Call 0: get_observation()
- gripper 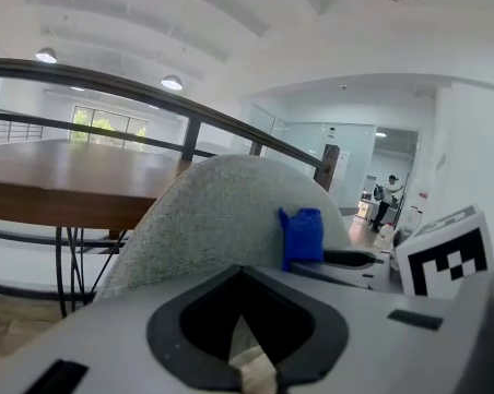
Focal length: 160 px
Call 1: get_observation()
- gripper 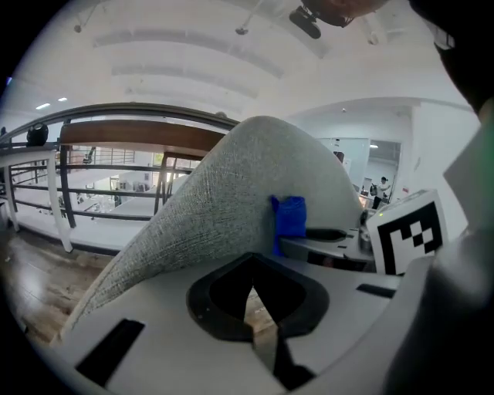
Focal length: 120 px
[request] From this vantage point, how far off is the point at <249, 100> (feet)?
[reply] 13.3
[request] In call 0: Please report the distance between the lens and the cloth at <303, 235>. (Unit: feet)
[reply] 0.6
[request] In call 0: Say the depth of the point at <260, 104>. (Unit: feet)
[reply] 13.1
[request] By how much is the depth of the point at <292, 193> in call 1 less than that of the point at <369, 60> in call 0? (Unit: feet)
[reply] 3.9
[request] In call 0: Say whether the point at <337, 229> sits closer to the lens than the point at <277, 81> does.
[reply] Yes.
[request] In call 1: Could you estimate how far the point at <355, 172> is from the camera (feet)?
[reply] 8.8
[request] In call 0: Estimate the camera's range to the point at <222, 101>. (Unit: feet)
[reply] 13.1
